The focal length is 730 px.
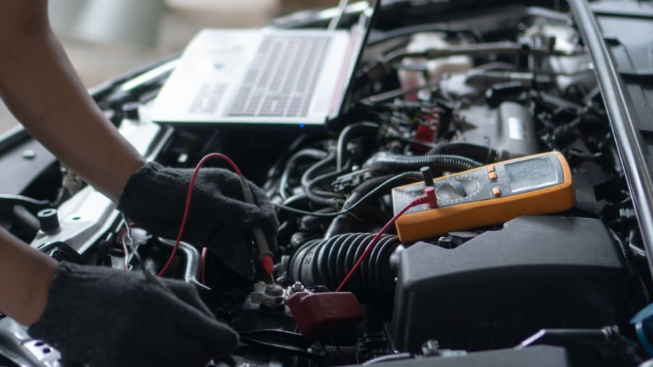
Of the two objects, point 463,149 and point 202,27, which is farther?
point 202,27

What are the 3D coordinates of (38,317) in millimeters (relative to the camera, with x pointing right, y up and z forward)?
(-300, -140, 758)

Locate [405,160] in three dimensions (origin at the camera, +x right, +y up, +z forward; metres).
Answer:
(0.12, 0.03, 1.09)

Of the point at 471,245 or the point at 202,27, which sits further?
the point at 202,27

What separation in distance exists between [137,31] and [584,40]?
8.62 feet

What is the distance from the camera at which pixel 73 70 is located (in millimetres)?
1089

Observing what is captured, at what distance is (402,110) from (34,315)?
79 cm

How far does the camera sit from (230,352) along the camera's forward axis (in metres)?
0.77

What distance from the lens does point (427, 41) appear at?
1767mm

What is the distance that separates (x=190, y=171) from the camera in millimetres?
1035

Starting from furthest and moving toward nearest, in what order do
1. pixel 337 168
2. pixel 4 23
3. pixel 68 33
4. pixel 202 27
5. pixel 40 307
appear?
1. pixel 202 27
2. pixel 68 33
3. pixel 337 168
4. pixel 4 23
5. pixel 40 307

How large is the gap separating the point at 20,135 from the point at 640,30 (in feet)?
3.89

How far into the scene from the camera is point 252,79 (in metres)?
1.41

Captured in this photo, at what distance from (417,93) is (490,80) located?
0.14 m

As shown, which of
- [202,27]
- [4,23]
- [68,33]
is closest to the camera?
[4,23]

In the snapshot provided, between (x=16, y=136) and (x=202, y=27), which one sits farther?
(x=202, y=27)

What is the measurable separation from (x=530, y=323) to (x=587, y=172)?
0.38 meters

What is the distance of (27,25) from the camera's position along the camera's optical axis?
1.03m

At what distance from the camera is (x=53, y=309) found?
0.75 m

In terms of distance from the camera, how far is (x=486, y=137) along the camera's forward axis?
1210mm

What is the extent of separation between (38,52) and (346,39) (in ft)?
2.45

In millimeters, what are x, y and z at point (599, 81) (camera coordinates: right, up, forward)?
(401, 150, 1089)

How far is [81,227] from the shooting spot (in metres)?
1.02
